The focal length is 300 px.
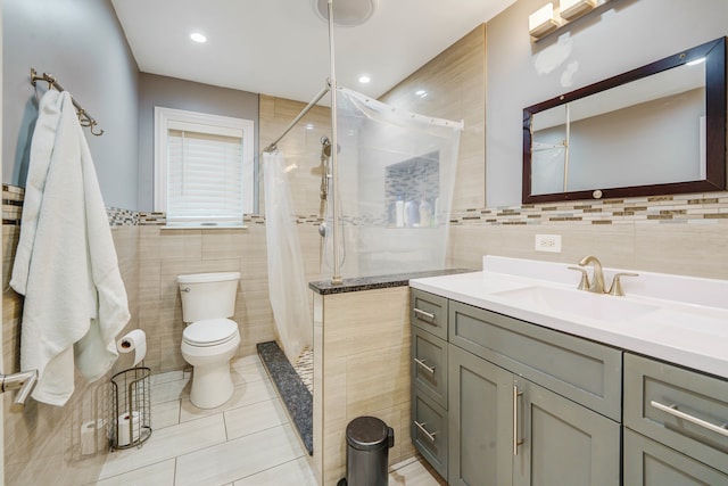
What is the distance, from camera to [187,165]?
2.58m

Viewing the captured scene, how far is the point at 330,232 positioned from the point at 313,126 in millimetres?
1426

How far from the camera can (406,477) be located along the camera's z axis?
147 centimetres

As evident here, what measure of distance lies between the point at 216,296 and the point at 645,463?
8.18ft

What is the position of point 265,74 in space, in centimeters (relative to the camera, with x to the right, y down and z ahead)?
(-79, -135, 243)

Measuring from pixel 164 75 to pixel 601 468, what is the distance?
3.41 metres

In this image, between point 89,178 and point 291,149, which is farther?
point 291,149

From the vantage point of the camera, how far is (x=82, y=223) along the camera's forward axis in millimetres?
1007

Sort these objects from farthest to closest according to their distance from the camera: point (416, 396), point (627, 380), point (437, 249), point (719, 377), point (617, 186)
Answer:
point (437, 249), point (416, 396), point (617, 186), point (627, 380), point (719, 377)

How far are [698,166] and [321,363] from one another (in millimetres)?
1643

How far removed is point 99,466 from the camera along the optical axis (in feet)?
4.86

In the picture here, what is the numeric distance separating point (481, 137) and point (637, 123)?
778 millimetres

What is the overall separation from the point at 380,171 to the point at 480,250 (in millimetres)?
796

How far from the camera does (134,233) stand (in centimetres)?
226

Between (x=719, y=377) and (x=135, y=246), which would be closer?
(x=719, y=377)

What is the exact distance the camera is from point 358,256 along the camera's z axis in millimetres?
1739

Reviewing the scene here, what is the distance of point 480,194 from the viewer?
1.90 meters

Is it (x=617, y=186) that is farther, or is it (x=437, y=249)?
(x=437, y=249)

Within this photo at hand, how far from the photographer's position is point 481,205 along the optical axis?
190 centimetres

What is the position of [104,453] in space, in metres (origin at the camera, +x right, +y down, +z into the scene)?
(-1.33, 1.07, 1.55)

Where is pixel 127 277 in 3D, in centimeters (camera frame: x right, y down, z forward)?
(-158, 23, 204)

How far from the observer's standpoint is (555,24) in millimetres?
1495

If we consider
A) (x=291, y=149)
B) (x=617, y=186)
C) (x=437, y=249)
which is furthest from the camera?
(x=291, y=149)
